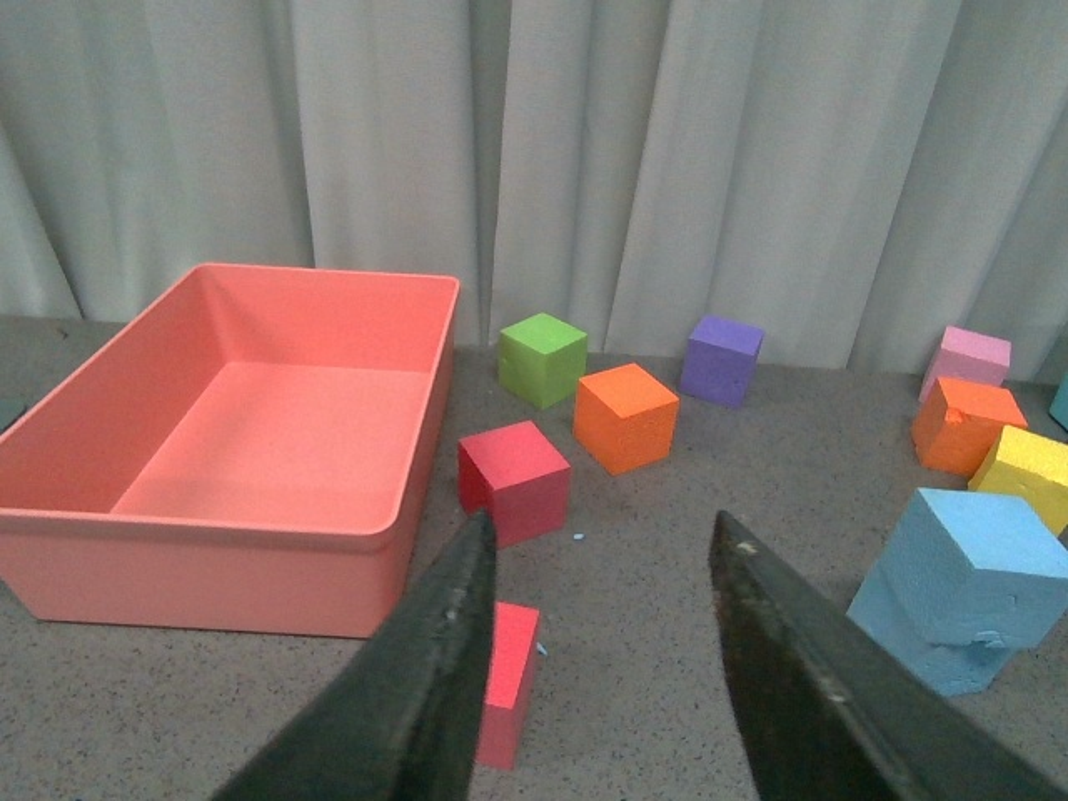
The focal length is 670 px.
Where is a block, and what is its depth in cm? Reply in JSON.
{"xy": [624, 409], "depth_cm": 52.6}
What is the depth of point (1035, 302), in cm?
68.5
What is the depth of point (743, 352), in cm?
61.7
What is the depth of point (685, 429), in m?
0.62
